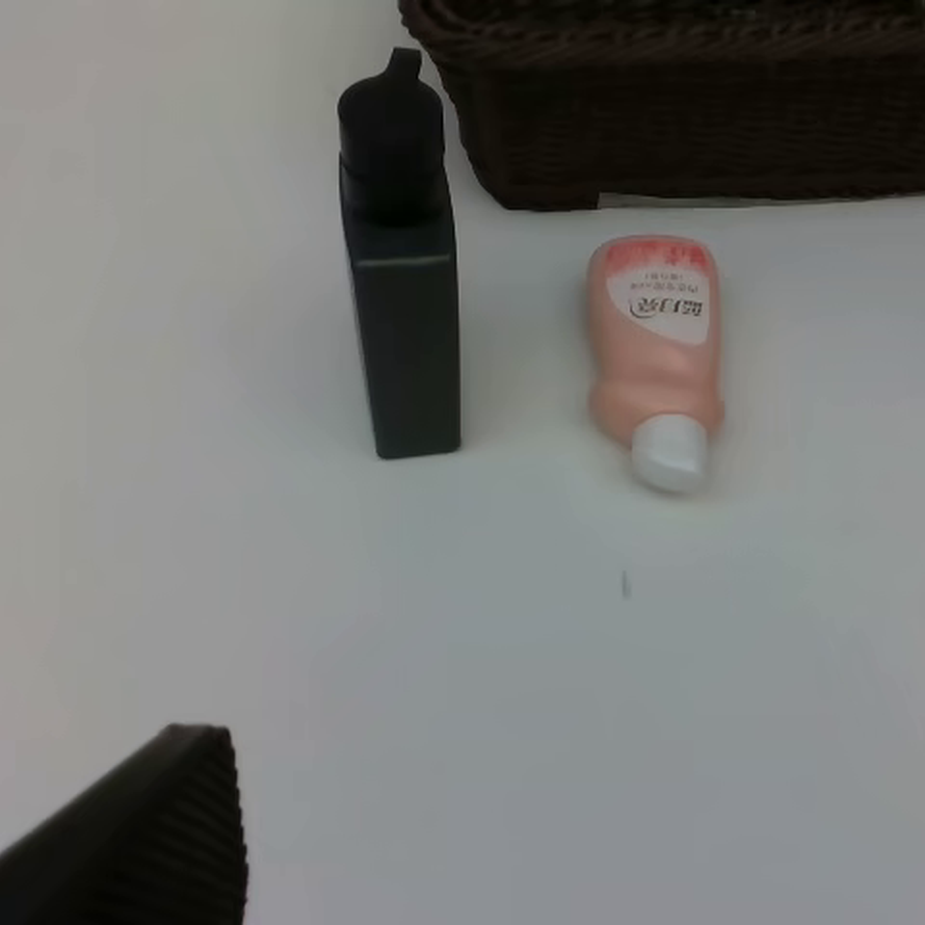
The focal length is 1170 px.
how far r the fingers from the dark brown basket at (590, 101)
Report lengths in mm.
393 millimeters.
